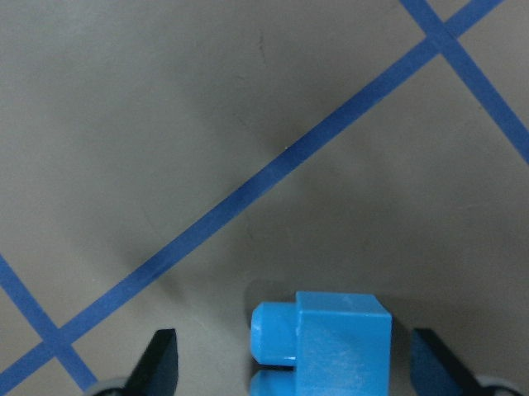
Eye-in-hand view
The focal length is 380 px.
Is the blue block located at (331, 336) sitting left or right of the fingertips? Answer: right
